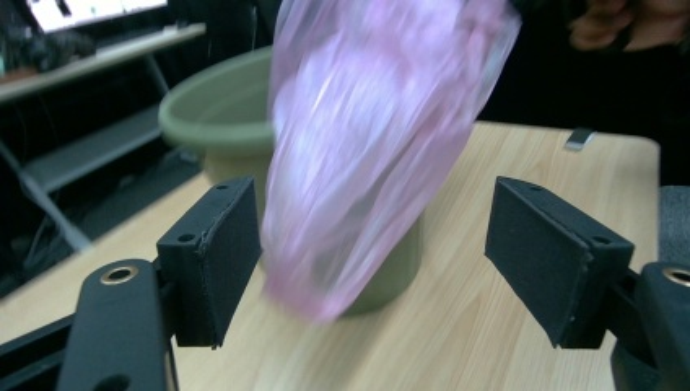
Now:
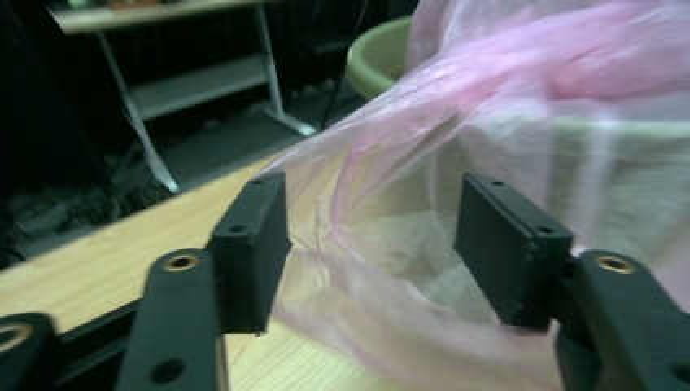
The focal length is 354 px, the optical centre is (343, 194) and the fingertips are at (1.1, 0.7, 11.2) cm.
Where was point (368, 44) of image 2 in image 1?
[181, 99]
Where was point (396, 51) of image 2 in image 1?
[216, 96]
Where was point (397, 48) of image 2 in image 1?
[222, 92]
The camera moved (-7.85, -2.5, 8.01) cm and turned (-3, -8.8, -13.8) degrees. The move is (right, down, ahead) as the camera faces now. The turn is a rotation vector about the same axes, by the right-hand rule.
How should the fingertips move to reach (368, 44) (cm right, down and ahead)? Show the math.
Same point in image 1: (181, 99)
Lens distortion: small
Without the rotation = (181, 99) rotated by (3, 8.8, 13.8) degrees = (268, 56)
Shift in x = 268 - 368 = -100 px
Pixels from centre = 268 - 343 = -75 px
Depth = (focal length * move right - pixels from centre * move ahead) / shift = (354 * (-7.85) - (-75) * 8.01) / (-100) = (-2778.9 - (-600.75)) / (-100) = -2178.15 / (-100) = 21.8 cm
Right of the camera = (x - centre x) * depth / focal length = (368 - 343) * 21.8 / 354 = 1.5 cm
Down from the camera = (y - centre y) * depth / focal length = (44 - 194) * 21.8 / 354 = -9.2 cm
From the fingertips = (right, down, depth) - fingertips = (1.5, -9.2, 21.8) - (1.1, 0.7, 11.2) = (0.4, -9.9, 10.6) cm
Between the fingers? no
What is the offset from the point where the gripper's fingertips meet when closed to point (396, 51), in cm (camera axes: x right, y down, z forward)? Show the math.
Same point in image 1: (216, 96)
Lens distortion: small
Without the rotation = (216, 96) rotated by (3, 8.8, 13.8) degrees = (301, 59)
Shift in x = 301 - 396 = -95 px
Pixels from centre = 301 - 343 = -42 px
Depth = (focal length * move right - pixels from centre * move ahead) / shift = (354 * (-7.85) - (-42) * 8.01) / (-95) = (-2778.9 - (-336.42)) / (-95) = -2442.48 / (-95) = 25.7 cm
Right of the camera = (x - centre x) * depth / focal length = (396 - 343) * 25.7 / 354 = 3.8 cm
Down from the camera = (y - centre y) * depth / focal length = (51 - 194) * 25.7 / 354 = -10.4 cm
From the fingertips = (right, down, depth) - fingertips = (3.8, -10.4, 25.7) - (1.1, 0.7, 11.2) = (2.7, -11.1, 14.5) cm
Between the fingers? no
